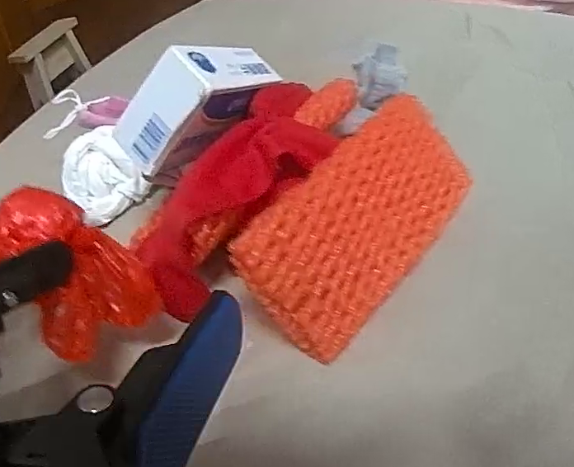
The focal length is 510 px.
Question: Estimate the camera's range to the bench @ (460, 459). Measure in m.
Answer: 0.164 meters from the camera.

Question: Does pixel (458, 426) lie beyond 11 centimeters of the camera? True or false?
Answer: True

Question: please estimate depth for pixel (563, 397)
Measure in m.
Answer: Estimated at 0.166 meters.

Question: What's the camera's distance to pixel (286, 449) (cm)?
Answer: It's roughly 18.8 centimeters from the lens.

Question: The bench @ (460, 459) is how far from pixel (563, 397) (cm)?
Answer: My estimate is 4.7 centimeters.

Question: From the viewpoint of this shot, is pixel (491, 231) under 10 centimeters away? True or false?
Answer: False

